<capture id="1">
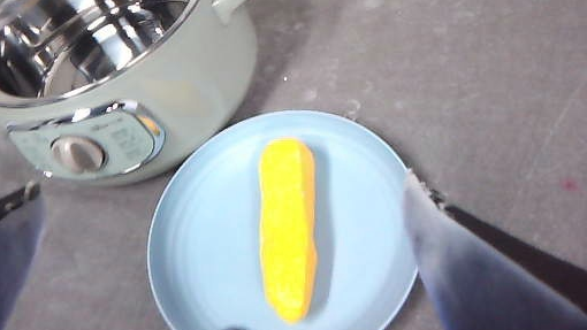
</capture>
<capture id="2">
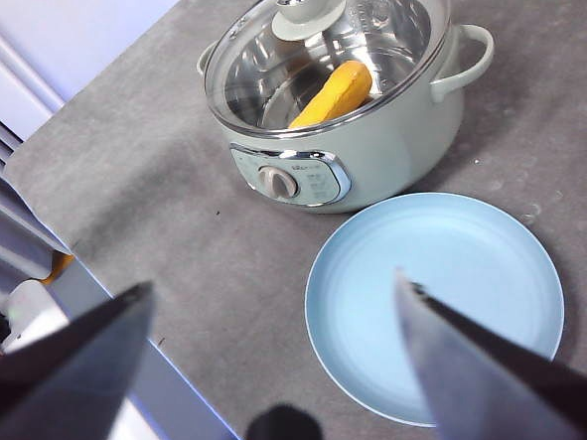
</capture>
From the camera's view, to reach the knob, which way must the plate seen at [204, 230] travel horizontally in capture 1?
left

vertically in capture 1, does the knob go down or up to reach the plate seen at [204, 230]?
down

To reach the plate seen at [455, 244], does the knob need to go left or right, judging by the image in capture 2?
right

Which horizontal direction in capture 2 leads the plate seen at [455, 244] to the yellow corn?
left

